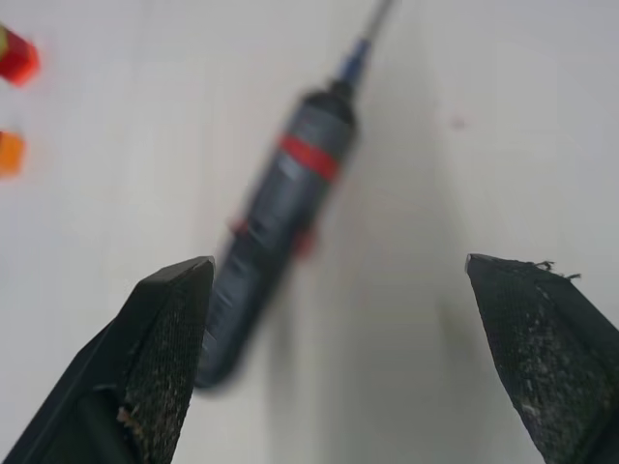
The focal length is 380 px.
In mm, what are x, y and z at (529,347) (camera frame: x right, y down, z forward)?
(43, 22, 74)

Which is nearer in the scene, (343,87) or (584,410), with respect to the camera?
(584,410)

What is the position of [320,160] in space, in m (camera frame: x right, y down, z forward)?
(0.005, -0.034, 0.175)

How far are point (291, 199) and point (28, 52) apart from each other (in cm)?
36.5

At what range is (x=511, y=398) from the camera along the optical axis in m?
0.082

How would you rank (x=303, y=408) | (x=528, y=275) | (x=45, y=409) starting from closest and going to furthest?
(x=45, y=409), (x=528, y=275), (x=303, y=408)

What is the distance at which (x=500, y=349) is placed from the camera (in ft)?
0.280

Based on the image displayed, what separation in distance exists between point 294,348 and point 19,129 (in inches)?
13.91

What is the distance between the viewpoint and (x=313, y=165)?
174 mm

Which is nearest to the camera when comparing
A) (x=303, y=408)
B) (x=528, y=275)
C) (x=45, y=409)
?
(x=45, y=409)

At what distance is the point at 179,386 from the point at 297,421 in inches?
4.24

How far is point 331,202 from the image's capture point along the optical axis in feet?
0.626

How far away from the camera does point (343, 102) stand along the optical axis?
177 millimetres

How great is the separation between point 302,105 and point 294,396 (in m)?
0.135

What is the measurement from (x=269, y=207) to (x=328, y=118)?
0.049m

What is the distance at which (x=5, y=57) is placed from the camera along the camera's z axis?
355 millimetres

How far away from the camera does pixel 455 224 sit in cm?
15.9

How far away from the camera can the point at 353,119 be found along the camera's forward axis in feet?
0.584

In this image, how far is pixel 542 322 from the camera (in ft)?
0.232

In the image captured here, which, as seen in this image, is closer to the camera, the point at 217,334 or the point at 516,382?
the point at 516,382

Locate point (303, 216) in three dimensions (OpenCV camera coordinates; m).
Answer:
(-0.003, -0.008, 0.177)

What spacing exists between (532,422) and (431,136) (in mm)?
132

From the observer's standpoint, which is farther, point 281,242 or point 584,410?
point 281,242
